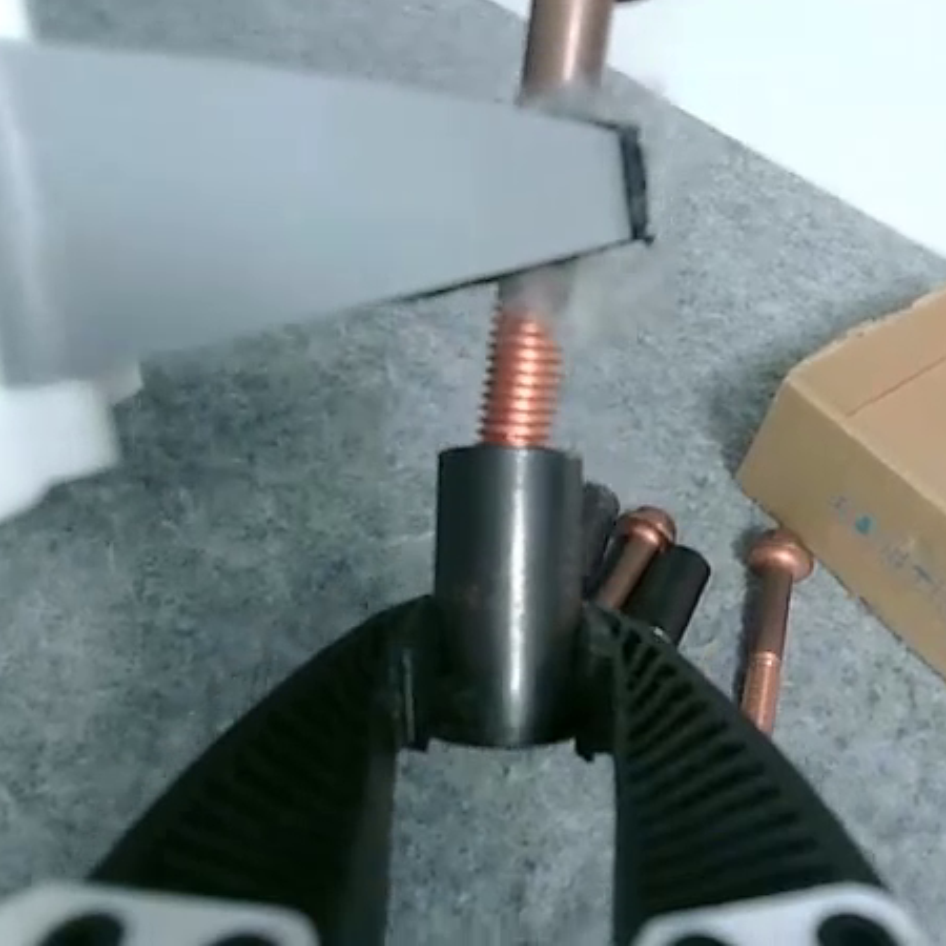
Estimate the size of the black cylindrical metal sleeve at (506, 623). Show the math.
Real size: about 3.5 cm
Edges: (504, 745), (509, 449)
Apparent size = sqrt((509 - 504)^2 + (745 - 449)^2) = 296 px
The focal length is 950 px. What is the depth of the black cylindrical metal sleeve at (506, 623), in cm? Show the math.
Distance from the camera = focal length * real size / apparent size = 950 * 3.5 / 296 = 11.2 cm
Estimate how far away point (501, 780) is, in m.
0.241
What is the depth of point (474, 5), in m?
0.603
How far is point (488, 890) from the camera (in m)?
0.222
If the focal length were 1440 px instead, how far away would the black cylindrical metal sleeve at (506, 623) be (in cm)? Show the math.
Distance from the camera = focal length * real size / apparent size = 1440 * 3.5 / 296 = 17.0 cm
